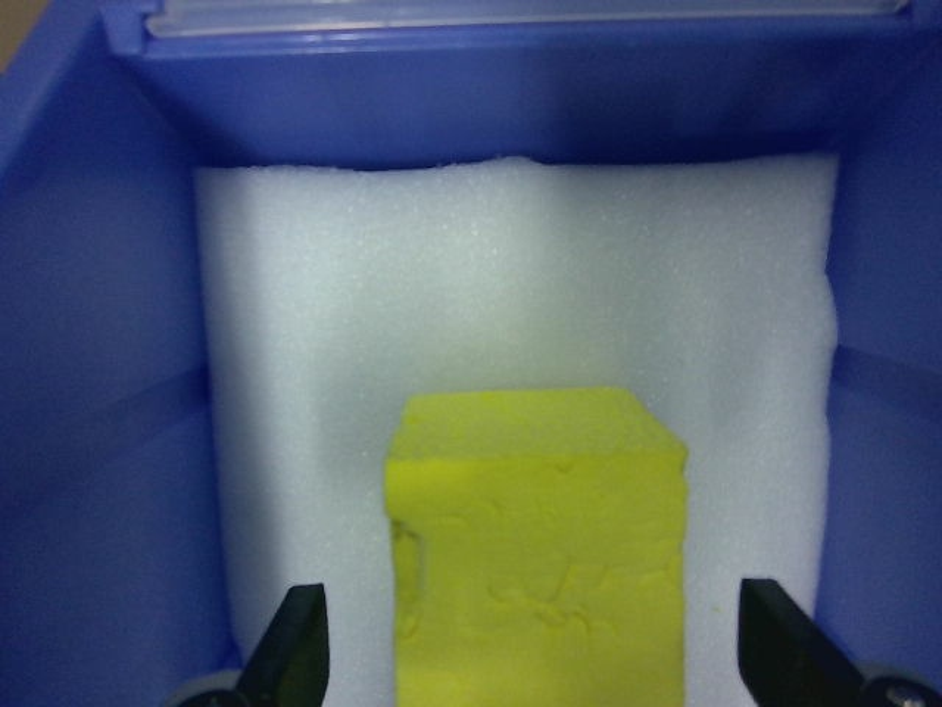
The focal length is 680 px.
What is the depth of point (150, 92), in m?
0.152
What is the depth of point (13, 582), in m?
0.117
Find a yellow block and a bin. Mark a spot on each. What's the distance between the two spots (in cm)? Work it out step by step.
Yellow block: pixel (535, 501), depth ≈ 13.1 cm
Bin: pixel (119, 102), depth ≈ 14.6 cm
Offset across the image ≈ 12.0 cm
Depth offset = 14.6 − 13.1 = 1.5 cm
Straight-line distance = √(offset across the image² + depth offset²) = √(12.0² + 1.5²) = 12.1 cm
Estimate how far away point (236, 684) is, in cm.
10.6
